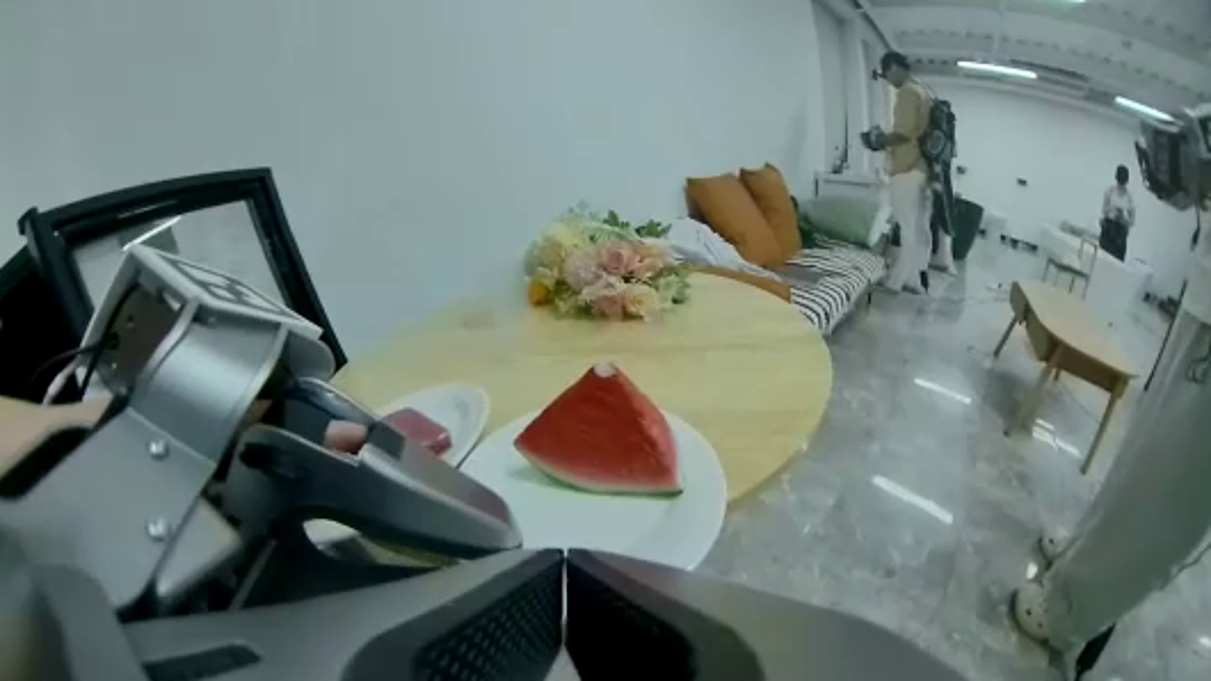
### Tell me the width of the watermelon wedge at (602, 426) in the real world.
I'd say 6.2 centimeters.

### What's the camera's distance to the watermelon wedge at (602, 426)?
Its depth is about 17.1 centimeters.

